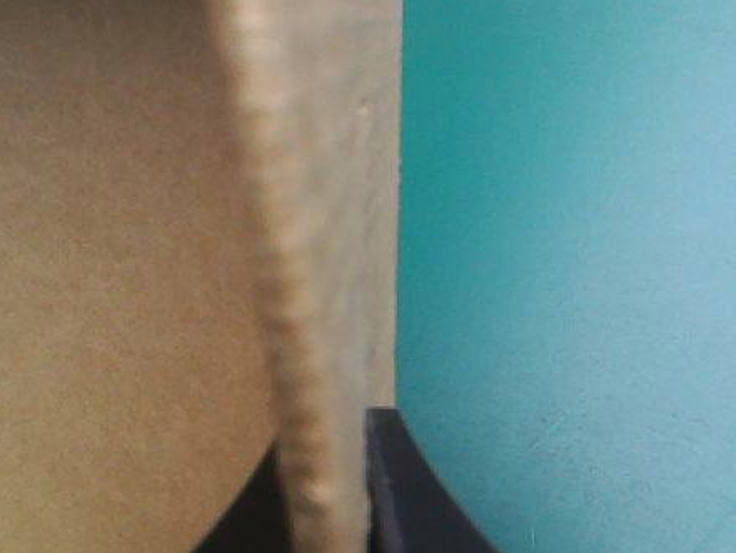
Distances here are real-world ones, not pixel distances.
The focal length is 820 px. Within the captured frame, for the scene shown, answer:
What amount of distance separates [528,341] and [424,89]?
184mm

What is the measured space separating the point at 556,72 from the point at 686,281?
0.155 meters

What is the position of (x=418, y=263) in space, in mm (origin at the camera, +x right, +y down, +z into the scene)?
(29, -8, 482)

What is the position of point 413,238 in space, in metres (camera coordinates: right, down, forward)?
(0.027, -0.023, 0.490)

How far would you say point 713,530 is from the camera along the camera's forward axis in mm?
384

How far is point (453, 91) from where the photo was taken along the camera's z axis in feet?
1.717

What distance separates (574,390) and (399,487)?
0.348 metres

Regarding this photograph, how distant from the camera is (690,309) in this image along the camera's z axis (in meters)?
0.426

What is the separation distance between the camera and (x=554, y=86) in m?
0.503

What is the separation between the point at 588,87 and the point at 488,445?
0.221 meters

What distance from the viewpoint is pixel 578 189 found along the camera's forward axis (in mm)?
471

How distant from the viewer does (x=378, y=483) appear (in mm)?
97

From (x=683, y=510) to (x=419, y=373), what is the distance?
14.3 cm

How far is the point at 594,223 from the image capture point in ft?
1.508

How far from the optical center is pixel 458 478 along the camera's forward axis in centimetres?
42.5

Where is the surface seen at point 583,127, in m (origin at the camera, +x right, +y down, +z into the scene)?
(0.125, -0.087, 0.486)

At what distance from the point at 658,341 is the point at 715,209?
0.079 m

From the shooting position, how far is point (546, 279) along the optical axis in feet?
1.491
